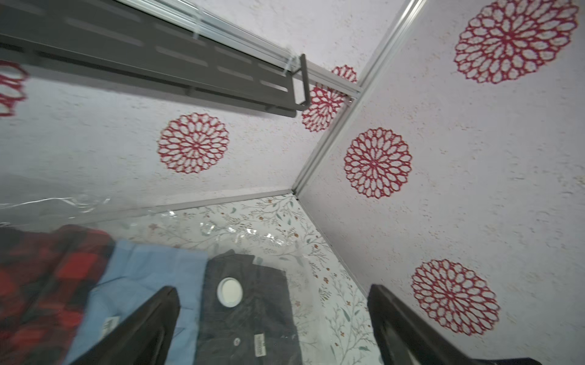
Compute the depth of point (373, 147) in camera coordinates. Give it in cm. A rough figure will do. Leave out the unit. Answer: 65
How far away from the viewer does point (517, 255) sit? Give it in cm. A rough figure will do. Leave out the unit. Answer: 44
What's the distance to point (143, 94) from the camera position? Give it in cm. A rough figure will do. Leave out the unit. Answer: 35
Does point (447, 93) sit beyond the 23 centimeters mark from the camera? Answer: Yes
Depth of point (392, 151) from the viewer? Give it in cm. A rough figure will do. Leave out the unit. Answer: 61
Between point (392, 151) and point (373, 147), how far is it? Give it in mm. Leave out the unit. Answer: 59
